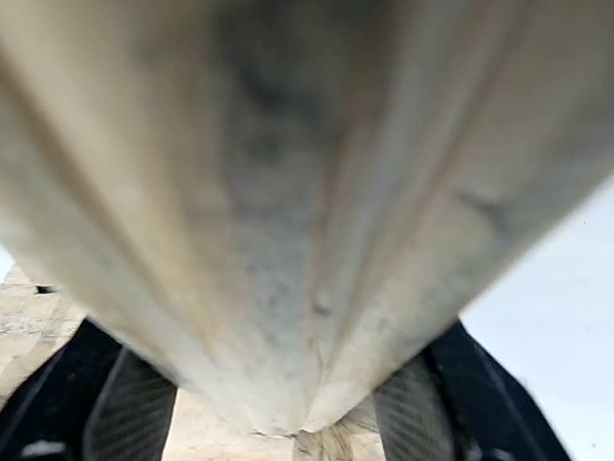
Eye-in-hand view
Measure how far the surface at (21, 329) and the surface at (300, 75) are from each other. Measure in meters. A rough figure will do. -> Close to 0.24 m.
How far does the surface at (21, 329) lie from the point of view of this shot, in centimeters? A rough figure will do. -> Around 20 cm.
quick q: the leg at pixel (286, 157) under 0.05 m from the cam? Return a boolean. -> true
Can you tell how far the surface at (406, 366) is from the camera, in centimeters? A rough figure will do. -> Estimated at 7 cm.
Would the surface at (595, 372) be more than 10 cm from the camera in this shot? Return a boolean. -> true
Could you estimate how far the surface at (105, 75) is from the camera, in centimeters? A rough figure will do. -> The surface at (105, 75) sits about 4 cm away.
